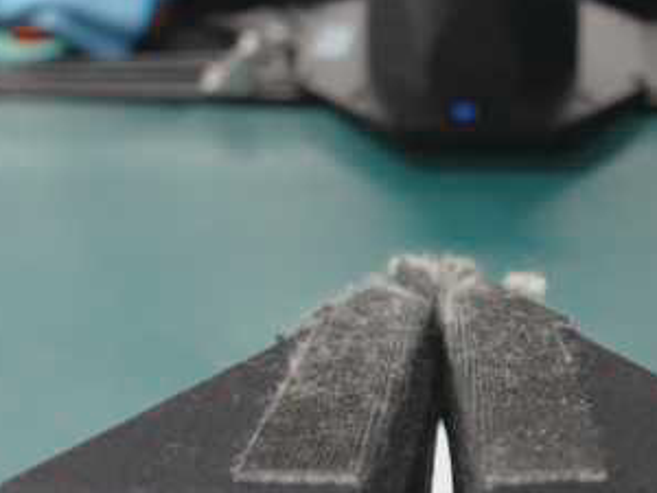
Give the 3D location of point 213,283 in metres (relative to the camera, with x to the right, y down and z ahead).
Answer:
(-0.053, 0.017, 0.670)

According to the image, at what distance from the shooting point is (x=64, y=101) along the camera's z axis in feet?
2.705

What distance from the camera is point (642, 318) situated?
0.635 metres

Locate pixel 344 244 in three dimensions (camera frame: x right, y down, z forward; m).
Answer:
(0.008, -0.001, 0.695)

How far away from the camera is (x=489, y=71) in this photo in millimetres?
735

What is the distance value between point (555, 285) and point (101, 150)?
267 mm

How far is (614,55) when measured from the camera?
0.810m

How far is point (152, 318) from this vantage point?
64.8 cm

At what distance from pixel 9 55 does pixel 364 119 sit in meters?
0.232

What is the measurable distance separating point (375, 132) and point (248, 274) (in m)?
0.133

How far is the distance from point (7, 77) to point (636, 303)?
1.295ft

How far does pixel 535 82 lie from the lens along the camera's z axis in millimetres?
750

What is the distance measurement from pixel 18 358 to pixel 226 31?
309 mm

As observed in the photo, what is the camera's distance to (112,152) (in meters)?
0.778

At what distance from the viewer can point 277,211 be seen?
72.3 centimetres

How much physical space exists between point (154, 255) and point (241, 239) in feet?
0.139

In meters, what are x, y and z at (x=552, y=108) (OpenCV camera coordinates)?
(0.120, -0.074, 0.757)

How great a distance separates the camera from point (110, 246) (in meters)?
0.700
